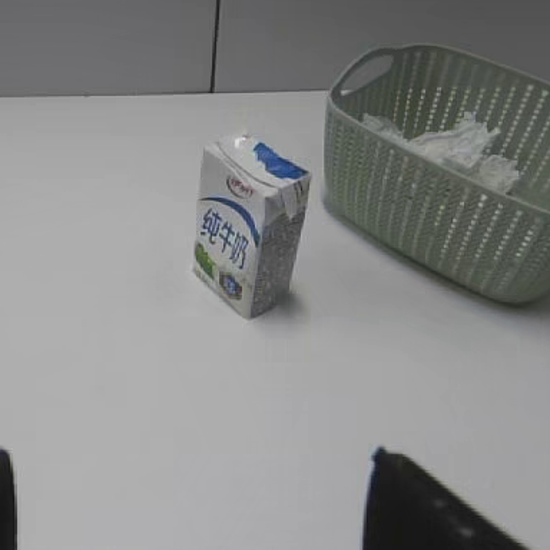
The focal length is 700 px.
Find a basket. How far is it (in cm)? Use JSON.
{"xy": [509, 247], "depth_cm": 45.8}
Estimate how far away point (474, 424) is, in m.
0.435
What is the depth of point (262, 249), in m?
0.439
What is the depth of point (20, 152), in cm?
62.8
